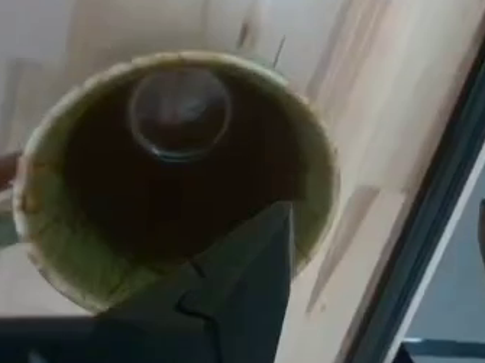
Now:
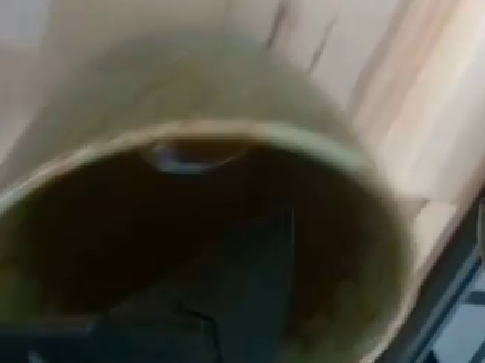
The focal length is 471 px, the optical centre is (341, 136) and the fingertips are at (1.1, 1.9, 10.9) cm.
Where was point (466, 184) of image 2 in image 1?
[411, 172]
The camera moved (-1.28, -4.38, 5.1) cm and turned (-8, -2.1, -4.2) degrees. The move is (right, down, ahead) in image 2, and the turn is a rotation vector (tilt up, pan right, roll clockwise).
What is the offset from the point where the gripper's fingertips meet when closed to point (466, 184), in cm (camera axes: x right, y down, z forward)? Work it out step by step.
In image 1: (411, 172)
Lens distortion: small
Without the rotation = (411, 172) rotated by (8, 2.1, 4.2) degrees = (428, 112)
Shift in y = 112 - 184 = -72 px
Pixels from centre = 112 - 136 = -24 px
Depth = (focal length * move down - pixels from centre * move ahead) / shift = (471 * (-4.38) - (-24) * 5.1) / (-72) = (-2062.98 - (-122.4)) / (-72) = -1940.58 / (-72) = 27.0 cm
Right of the camera = (x - centre x) * depth / focal length = (466 - 341) * 27.0 / 471 = 7.2 cm
Down from the camera = (y - centre y) * depth / focal length = (184 - 136) * 27.0 / 471 = 2.8 cm
From the fingertips = (right, down, depth) - fingertips = (7.2, 2.8, 27.0) - (1.1, 1.9, 10.9) = (6.1, 0.9, 16.1) cm
Would the fingertips close on that exact spot? no
